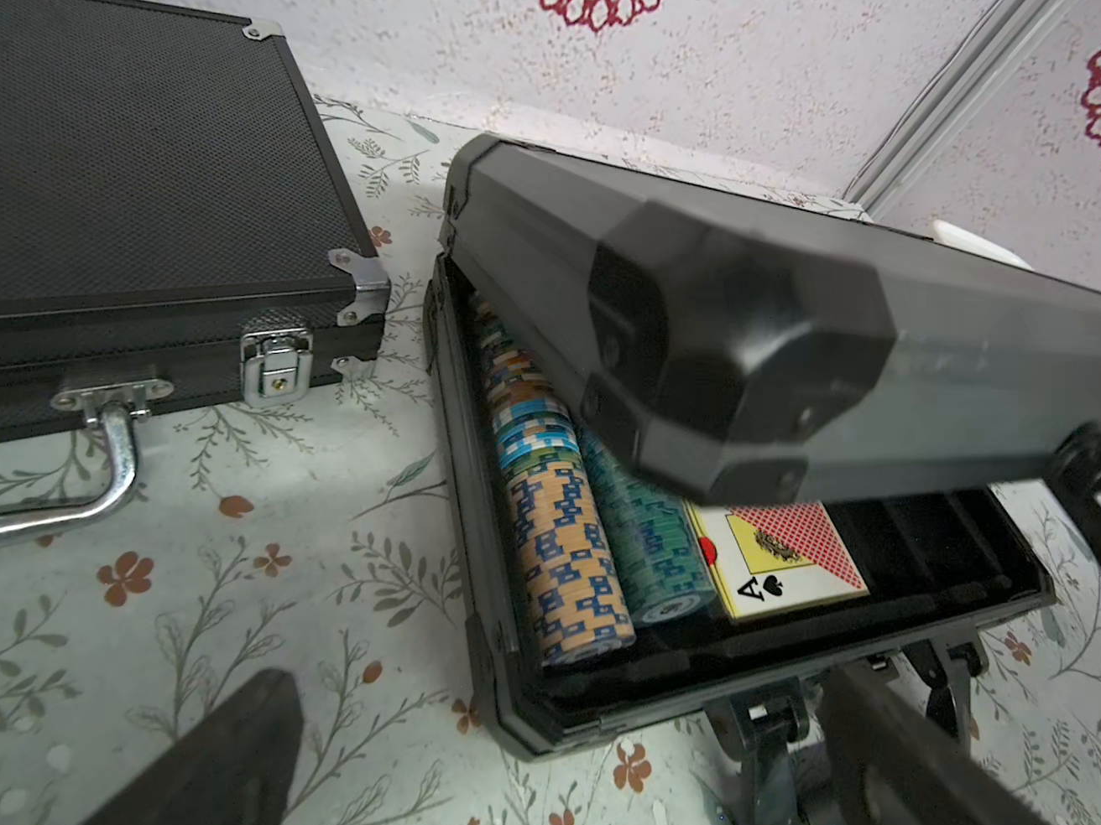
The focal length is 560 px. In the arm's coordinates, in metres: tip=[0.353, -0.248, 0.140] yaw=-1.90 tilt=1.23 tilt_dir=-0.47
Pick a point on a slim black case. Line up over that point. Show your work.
Slim black case: at (53, 158)
Where the gripper would land: (427, 807)
Gap right in the image: about -0.184 m
Gap up in the image: about 0.173 m
Image right, in the arm's axes = (cos(yaw), sin(yaw)) = (cos(-1.90), sin(-1.90)) = (-0.323, -0.946)
Image up, in the arm's axes = (-sin(yaw), cos(yaw)) = (0.946, -0.323)
Move = gap right * image right + gap up * image up = -0.184 * (-0.323, -0.946) + 0.173 * (0.946, -0.323) = (0.223, 0.118) m
Target = tip + move = (0.353, -0.248) + (0.223, 0.118) = (0.576, -0.130) m
Length of the move = sqrt(0.223^2 + 0.118^2) = 0.252 m
Lined up before moving (within 0.02 m)? 0.252 >= 0.02, so no
